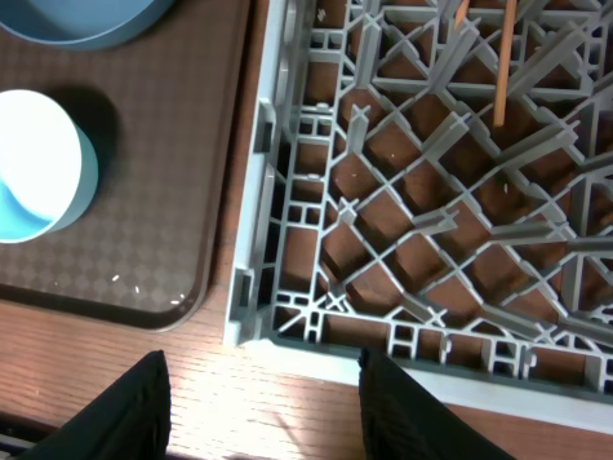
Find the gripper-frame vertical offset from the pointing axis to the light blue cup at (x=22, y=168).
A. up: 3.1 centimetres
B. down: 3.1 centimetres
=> B.
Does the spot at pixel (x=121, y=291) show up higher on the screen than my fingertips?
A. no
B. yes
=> B.
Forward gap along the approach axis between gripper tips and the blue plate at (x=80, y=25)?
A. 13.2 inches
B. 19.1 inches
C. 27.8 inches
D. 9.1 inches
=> A.
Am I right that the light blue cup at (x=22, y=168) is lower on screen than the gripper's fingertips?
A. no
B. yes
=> A.
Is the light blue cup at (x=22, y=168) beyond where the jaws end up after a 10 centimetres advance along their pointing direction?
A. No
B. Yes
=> B.
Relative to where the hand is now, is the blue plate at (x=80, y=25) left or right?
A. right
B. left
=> B.
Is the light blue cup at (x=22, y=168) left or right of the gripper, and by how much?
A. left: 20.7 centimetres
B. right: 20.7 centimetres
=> A.
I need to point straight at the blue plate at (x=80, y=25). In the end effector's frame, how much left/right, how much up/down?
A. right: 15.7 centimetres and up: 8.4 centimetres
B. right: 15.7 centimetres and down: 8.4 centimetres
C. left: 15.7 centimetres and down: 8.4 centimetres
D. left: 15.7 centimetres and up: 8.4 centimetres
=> D.
